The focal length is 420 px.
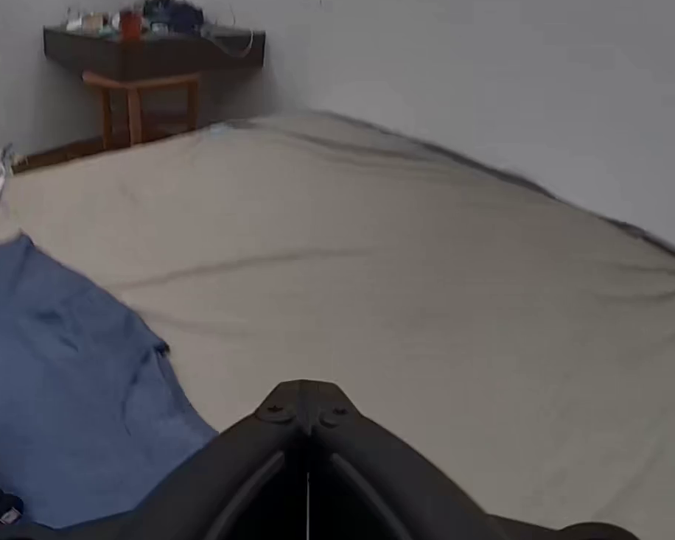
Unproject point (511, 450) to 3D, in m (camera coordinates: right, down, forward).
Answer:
(0.186, 0.197, 0.406)

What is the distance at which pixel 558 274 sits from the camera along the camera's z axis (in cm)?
71.4

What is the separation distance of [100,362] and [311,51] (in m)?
1.264

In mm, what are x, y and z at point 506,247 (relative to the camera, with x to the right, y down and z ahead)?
(325, -36, 766)

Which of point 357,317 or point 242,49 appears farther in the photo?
point 242,49

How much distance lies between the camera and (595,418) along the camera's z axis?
0.446m

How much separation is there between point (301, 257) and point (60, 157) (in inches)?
69.18

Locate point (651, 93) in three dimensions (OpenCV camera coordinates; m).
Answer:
(0.772, -0.392, 0.772)

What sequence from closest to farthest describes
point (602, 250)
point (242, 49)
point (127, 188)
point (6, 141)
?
point (127, 188), point (602, 250), point (242, 49), point (6, 141)

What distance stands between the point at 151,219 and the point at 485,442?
602 mm

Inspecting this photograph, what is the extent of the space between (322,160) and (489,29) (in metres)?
0.582

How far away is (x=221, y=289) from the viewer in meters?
0.554

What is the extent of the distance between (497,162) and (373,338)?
80.2 centimetres

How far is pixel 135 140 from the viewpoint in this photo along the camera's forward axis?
1177mm

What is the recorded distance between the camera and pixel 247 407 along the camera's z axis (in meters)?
0.411

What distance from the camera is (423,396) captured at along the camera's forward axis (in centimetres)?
45.9

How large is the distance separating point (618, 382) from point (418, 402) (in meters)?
0.308

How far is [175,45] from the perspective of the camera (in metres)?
1.122

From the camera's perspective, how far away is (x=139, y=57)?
106.4 cm

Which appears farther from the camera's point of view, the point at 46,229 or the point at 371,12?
the point at 371,12

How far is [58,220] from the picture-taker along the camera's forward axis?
0.612m

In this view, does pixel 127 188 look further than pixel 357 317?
Yes

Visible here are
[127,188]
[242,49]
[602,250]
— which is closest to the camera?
[127,188]
